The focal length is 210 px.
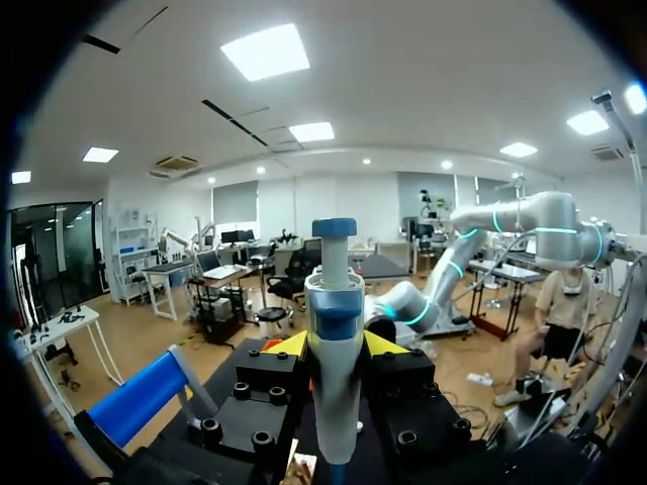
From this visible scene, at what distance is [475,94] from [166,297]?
562.2 centimetres

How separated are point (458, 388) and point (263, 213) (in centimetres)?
553.4

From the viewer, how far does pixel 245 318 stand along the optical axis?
2540 millimetres

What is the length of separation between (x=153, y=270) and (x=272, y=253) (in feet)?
6.27

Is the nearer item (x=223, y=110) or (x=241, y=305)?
(x=223, y=110)

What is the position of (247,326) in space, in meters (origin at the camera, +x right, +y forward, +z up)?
(-1.085, 2.411, -0.919)

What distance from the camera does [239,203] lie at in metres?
5.54

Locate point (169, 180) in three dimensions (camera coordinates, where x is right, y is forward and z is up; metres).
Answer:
(-3.872, 3.724, 1.709)

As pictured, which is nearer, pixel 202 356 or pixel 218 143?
pixel 202 356

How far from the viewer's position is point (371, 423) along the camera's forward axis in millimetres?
397

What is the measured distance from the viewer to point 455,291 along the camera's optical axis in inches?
134.60

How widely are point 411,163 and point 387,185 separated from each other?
3.273ft

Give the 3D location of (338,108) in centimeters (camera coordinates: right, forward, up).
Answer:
(4.5, 218.4, 175.6)

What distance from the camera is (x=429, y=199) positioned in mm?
2155

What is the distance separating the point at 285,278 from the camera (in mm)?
2443

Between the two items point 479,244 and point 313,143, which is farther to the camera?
point 313,143

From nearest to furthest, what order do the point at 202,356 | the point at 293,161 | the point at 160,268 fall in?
the point at 202,356
the point at 160,268
the point at 293,161

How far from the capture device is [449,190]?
4.99 meters

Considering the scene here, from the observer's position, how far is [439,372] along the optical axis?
1475 mm

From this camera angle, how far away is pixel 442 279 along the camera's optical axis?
626 mm

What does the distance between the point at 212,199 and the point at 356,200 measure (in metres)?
4.22

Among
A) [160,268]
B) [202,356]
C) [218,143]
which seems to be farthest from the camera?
[218,143]

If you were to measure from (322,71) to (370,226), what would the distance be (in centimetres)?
404.0
